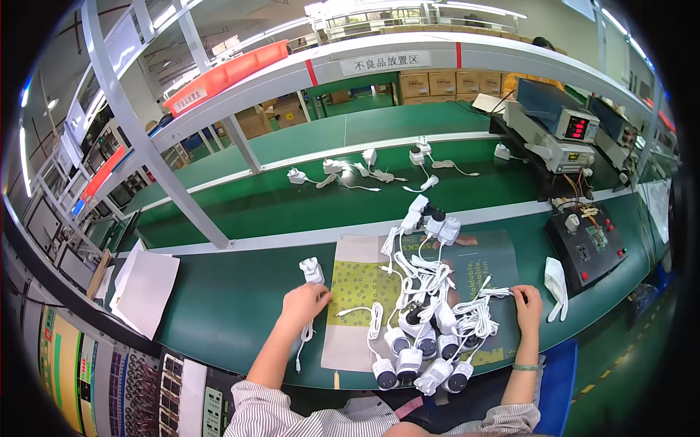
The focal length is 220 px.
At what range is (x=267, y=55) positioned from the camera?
18.93 inches

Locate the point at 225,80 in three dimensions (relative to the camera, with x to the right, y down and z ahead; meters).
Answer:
(-0.274, -0.316, 0.382)

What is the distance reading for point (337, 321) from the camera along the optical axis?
0.490 m

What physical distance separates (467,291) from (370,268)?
255mm

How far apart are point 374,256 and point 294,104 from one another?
2810mm

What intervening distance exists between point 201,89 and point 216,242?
541mm

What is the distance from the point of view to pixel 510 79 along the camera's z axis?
0.904 meters

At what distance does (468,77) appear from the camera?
1919mm

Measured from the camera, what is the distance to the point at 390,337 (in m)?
0.414

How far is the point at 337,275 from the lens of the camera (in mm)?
561

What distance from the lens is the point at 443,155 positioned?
0.817 meters

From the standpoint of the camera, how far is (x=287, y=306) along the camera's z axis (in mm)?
433

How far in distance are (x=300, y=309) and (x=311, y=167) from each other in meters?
0.613

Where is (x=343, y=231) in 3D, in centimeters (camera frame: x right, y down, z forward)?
(-0.5, 3.6, 64.4)

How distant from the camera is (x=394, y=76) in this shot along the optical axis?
223.8 cm

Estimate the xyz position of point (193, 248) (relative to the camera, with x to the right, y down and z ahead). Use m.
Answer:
(-0.636, 0.125, 0.776)
